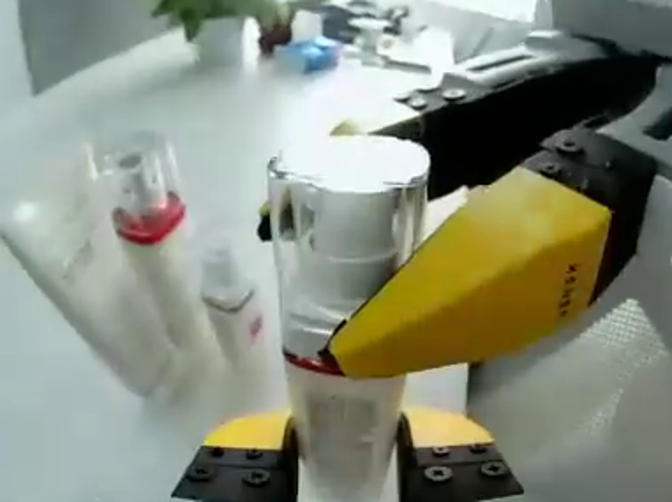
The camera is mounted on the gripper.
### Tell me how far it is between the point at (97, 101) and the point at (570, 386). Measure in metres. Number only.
0.97

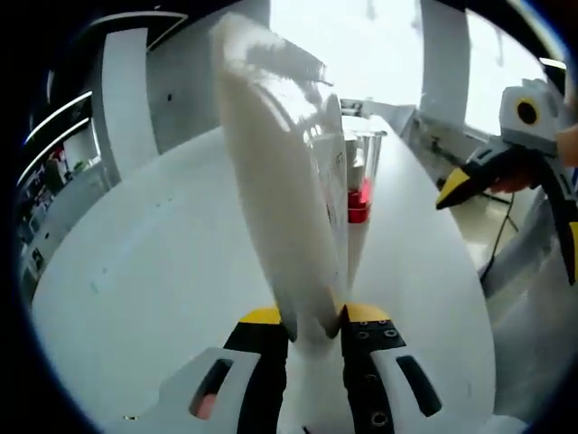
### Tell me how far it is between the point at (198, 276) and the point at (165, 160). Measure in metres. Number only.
0.72

